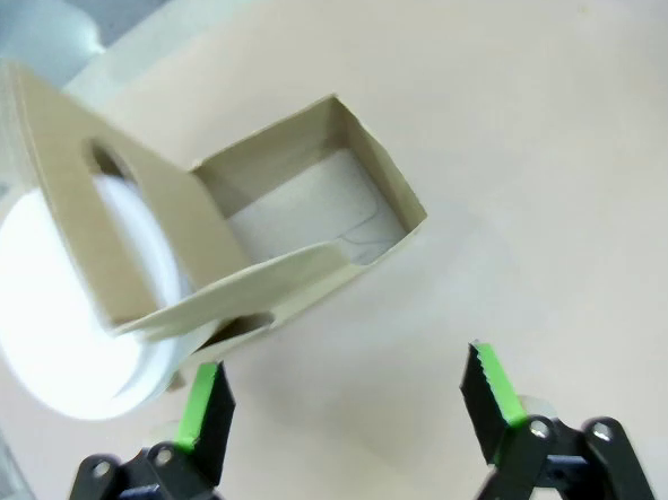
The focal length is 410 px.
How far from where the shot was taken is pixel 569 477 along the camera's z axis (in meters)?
0.082

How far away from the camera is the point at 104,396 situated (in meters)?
0.116

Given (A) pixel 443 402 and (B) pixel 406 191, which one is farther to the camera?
(A) pixel 443 402

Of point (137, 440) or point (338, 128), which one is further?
point (137, 440)

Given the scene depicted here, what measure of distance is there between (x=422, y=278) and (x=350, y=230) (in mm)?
60

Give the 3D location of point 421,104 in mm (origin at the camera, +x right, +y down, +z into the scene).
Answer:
(67, -112, 297)

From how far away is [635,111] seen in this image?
0.278m

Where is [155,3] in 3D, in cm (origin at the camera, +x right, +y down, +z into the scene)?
(-77.6, -109.4, 145.9)

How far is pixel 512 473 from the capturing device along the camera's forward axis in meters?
0.074

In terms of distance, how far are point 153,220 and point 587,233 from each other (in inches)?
11.54

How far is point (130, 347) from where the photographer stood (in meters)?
0.114

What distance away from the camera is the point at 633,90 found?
0.280 meters

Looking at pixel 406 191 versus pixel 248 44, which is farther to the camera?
pixel 248 44

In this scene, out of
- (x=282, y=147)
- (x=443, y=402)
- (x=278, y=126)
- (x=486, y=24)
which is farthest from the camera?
(x=486, y=24)

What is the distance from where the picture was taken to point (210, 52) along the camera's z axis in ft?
1.057

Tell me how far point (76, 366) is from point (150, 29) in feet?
5.863

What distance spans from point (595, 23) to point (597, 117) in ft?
0.361

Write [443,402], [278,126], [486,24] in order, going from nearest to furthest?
1. [278,126]
2. [443,402]
3. [486,24]

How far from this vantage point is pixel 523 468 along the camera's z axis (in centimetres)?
7.4

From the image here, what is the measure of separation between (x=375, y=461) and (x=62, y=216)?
10.34 inches

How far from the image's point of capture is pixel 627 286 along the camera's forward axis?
26.4 cm

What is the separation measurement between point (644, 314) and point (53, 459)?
1.785 feet

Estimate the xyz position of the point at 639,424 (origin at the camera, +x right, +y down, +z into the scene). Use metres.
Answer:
(0.254, 0.141, 0.249)
